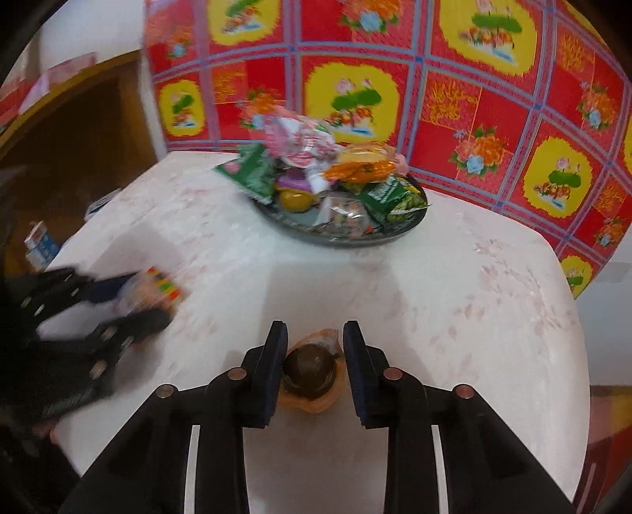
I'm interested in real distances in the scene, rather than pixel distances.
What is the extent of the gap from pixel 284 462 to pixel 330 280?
0.399 feet

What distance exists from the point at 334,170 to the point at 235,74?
244 mm

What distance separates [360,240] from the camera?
0.562 ft

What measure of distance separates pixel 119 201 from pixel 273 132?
9.99 inches

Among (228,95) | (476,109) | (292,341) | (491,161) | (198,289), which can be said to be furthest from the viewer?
(228,95)

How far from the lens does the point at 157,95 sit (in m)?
0.291

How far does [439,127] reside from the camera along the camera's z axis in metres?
0.221

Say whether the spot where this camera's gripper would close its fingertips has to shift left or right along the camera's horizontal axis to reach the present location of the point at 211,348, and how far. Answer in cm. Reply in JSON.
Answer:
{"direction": "left", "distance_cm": 6.6}

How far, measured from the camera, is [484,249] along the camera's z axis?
194mm

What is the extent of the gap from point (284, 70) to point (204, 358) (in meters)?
0.316

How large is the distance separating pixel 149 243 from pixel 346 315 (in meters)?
0.194

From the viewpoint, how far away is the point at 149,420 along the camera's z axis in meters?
0.049

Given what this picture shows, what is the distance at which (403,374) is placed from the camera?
77mm

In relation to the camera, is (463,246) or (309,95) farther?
(309,95)

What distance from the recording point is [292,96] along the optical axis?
0.255 m

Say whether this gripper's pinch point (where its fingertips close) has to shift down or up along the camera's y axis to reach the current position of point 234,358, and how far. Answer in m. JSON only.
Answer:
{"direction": "down", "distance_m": 0.019}

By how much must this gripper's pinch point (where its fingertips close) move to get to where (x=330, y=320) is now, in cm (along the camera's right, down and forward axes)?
(0.7, -0.2, 2.1)

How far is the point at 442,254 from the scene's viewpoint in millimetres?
189

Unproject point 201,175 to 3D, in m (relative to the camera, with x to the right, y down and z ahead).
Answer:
(-0.152, -0.118, 0.279)

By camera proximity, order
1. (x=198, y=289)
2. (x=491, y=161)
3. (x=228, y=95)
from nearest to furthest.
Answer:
(x=198, y=289), (x=491, y=161), (x=228, y=95)

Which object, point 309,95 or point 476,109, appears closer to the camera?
point 476,109

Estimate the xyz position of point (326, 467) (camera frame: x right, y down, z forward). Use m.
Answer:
(0.005, 0.103, 0.092)

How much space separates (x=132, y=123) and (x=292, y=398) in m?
0.533

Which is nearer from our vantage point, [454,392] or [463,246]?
[454,392]

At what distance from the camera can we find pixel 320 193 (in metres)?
0.201

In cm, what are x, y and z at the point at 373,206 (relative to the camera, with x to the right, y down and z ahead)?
(4.5, -4.6, 18.5)

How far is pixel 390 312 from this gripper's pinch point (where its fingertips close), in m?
0.054
